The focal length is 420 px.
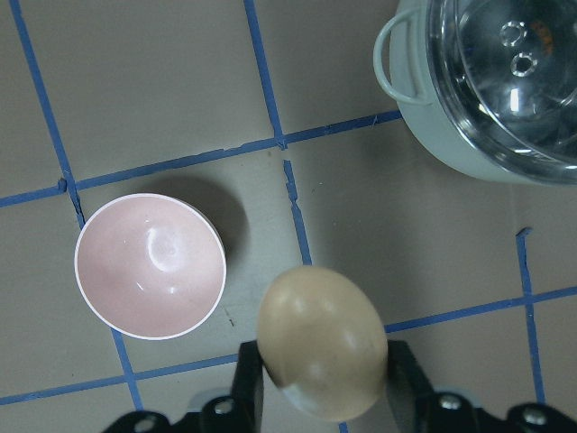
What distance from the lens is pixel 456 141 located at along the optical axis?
33.3cm

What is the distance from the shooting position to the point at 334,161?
0.453 metres

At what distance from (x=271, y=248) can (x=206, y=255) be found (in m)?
0.073

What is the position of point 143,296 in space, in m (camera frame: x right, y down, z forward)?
(-0.160, 0.085, 0.456)

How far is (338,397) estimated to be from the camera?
143mm

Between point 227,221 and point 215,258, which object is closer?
point 215,258

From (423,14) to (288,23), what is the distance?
166 millimetres

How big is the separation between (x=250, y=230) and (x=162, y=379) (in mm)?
214

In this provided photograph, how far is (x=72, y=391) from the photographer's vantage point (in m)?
0.510

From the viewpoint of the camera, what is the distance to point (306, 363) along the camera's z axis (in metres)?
0.145

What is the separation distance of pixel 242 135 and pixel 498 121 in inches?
9.74

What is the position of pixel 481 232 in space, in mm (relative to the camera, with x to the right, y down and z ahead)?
(212, 16, 464)

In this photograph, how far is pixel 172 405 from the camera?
51.1cm

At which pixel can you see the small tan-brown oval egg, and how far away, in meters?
(322, 343), 0.145 meters

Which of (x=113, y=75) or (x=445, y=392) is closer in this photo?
(x=445, y=392)

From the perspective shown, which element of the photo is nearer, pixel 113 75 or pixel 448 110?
pixel 448 110

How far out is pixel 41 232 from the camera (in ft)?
1.553

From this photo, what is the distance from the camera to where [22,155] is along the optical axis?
0.458 metres
